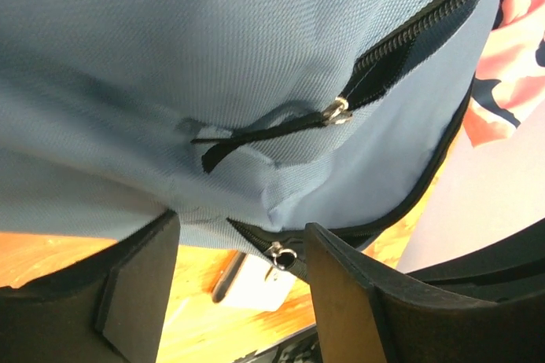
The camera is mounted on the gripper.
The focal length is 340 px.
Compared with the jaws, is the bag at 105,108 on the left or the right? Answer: Left
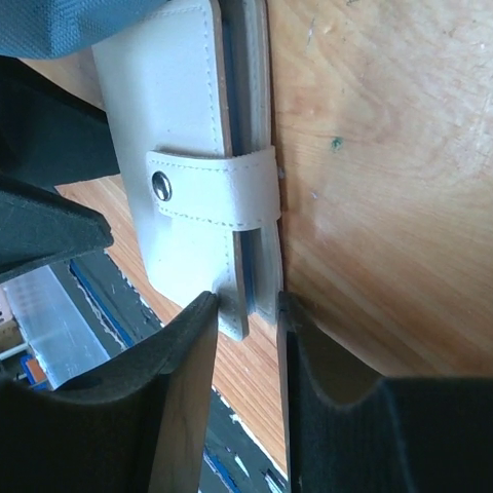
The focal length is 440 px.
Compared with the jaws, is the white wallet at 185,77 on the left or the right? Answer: Left
